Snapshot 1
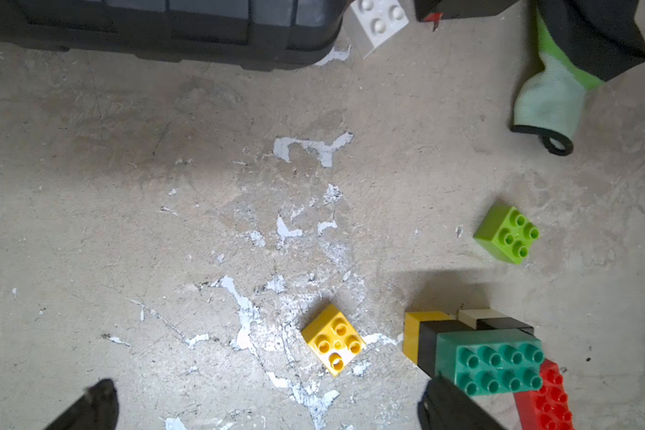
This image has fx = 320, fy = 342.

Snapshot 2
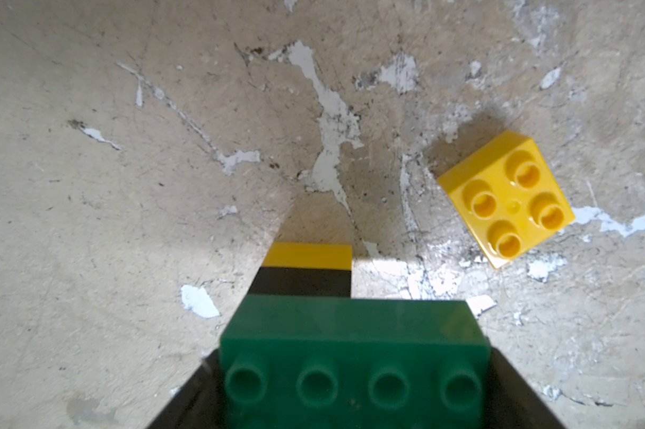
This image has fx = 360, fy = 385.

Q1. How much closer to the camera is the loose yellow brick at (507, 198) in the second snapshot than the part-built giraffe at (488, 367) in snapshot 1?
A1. 8.9 cm

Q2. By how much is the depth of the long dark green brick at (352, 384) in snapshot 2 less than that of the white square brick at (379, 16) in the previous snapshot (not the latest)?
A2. 14.0 cm

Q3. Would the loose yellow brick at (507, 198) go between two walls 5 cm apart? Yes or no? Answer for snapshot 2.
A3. yes

